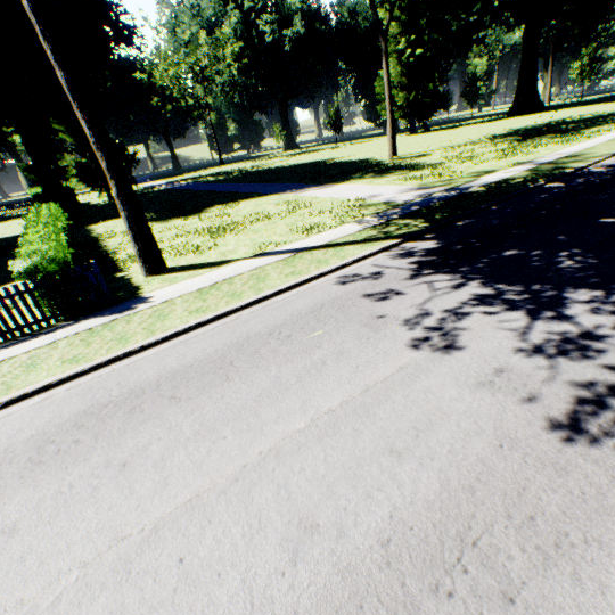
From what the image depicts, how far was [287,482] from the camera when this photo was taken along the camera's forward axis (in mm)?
4027

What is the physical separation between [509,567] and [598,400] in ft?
8.45

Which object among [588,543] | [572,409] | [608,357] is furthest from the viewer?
[608,357]

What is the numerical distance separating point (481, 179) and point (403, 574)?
17940 millimetres

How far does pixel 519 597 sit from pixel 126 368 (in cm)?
695

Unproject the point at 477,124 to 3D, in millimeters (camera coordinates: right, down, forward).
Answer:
(24821, -26385, 53384)

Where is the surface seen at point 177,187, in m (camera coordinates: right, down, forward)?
(-14.74, -13.55, 43.30)

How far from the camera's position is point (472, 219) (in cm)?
1200

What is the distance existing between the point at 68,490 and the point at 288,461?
111 inches

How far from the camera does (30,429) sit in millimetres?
5947

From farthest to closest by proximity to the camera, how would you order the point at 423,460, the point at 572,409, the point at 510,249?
the point at 510,249, the point at 572,409, the point at 423,460

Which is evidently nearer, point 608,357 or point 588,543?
point 588,543

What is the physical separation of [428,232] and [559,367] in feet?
24.1

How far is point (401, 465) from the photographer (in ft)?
12.9

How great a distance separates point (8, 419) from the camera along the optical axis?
634cm

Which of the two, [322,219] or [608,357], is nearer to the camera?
[608,357]

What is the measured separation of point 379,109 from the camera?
190 feet

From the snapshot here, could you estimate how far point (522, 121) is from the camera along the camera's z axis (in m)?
45.3

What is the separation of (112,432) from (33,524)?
4.71 feet

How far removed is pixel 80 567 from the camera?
362 centimetres

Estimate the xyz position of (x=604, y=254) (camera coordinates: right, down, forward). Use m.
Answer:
(6.56, -1.16, 7.80)

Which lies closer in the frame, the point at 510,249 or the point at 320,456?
the point at 320,456

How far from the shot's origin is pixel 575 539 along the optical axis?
2907mm
